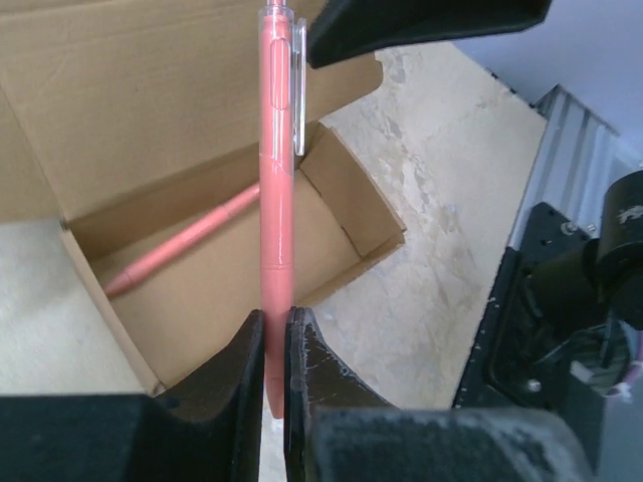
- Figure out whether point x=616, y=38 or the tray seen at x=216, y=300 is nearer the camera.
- The tray seen at x=216, y=300 is closer to the camera.
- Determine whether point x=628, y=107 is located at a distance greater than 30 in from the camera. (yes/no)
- No.
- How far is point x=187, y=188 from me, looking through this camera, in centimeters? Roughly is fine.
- I'd say 26 cm.
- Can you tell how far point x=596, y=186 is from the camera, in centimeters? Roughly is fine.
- Depth: 48 cm.
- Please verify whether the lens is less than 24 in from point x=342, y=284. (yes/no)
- Yes.
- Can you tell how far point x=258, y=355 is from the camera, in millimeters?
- Point x=258, y=355 sits about 102 mm away.
